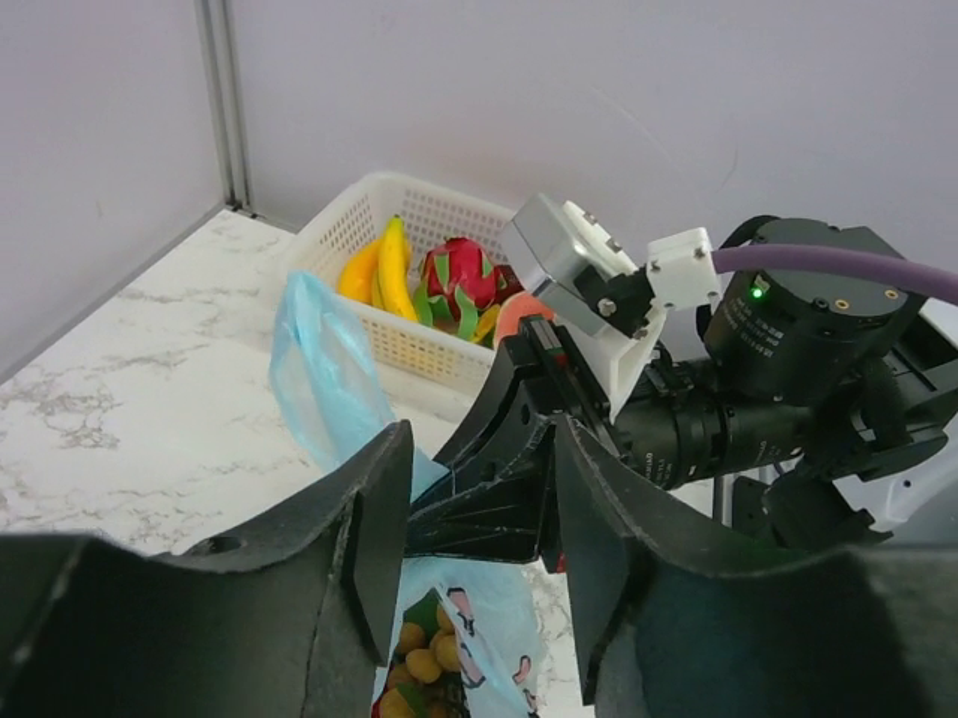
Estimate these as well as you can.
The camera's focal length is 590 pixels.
Query: Is the plastic bag at [327, 389] farther from or closer to the camera than the yellow fruit at [421, 661]? State which.
Result: closer
Query: relative to the yellow fruit at [421, 661], is the plastic bag at [327, 389] down or up in the photo
Result: up
Query: Should the robot move its gripper left or right to line up with the yellow fruit at [421, 661]?
Result: left
Query: If the plastic bag at [327, 389] is moved to line up with the still gripper, must that move be to the right? True or false?
Result: true
